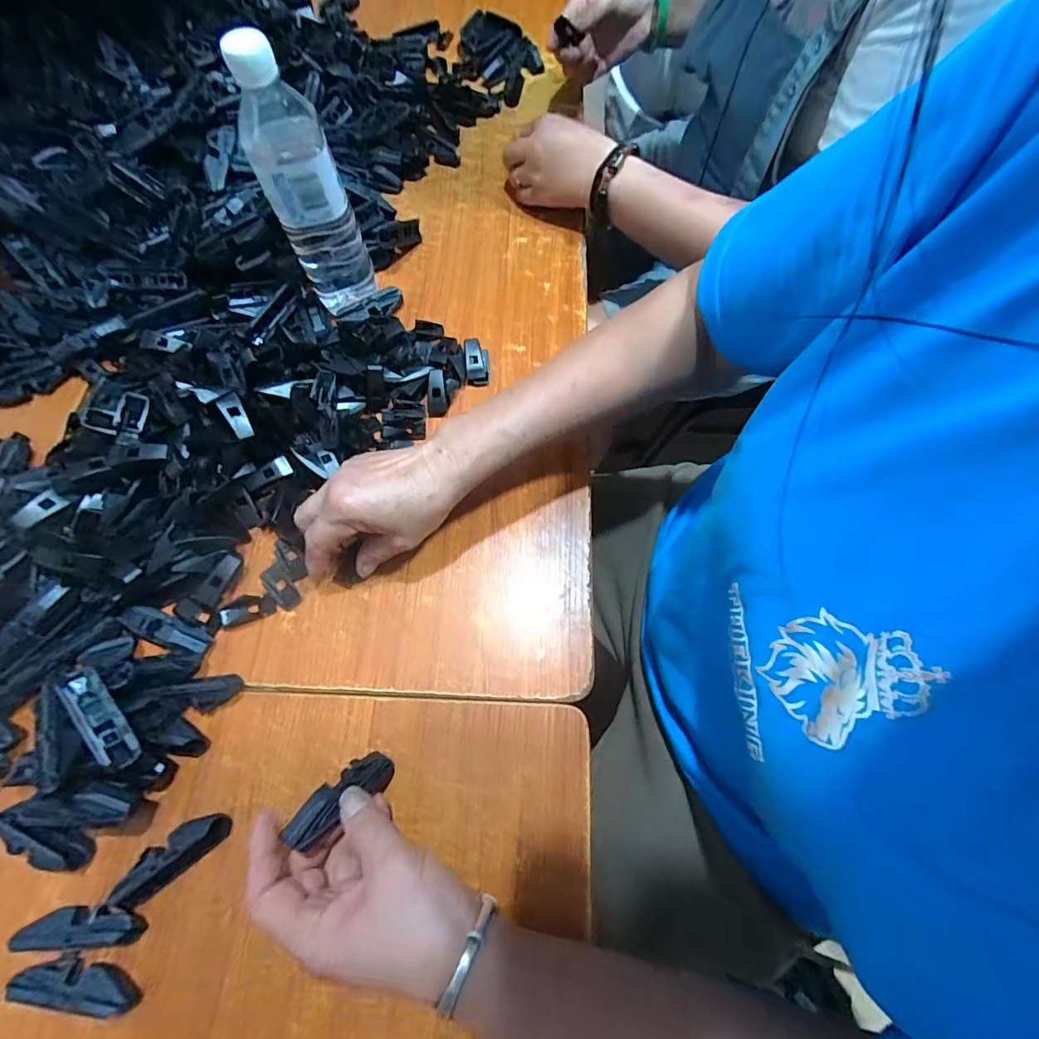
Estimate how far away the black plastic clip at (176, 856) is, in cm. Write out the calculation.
Edge pixels: (107, 905), (224, 813)
Real span ≈ 9.8 cm
Span in the image = √((224 − 107)² + (905 − 813)²) = 149 px
Focal length ≈ 470 px
Distance from the camera = focal length × real span ÷ span in the image = 470 × 9.8 ÷ 149 = 30.9 cm
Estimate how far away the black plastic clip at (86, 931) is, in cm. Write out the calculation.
Edge pixels: (16, 931), (147, 925)
Real span ≈ 8.2 cm
Span in the image = √((147 − 16)² + (931 − 925)²) = 131 px
Distance from the camera = focal length × real span ÷ span in the image = 470 × 8.2 ÷ 131 = 29.4 cm
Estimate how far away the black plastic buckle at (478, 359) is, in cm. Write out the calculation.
Edge pixels: (475, 338), (478, 387)
Real span ≈ 4.7 cm
Span in the image = √((478 − 475)² + (387 − 338)²) = 49 px
Distance from the camera = focal length × real span ÷ span in the image = 470 × 4.7 ÷ 49 = 45.1 cm
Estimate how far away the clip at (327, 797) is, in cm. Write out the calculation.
Edge pixels: (285, 846), (389, 757)
Real span ≈ 8.9 cm
Span in the image = √((389 − 285)² + (846 − 757)²) = 137 px
Distance from the camera = focal length × real span ÷ span in the image = 470 × 8.9 ÷ 137 = 30.5 cm
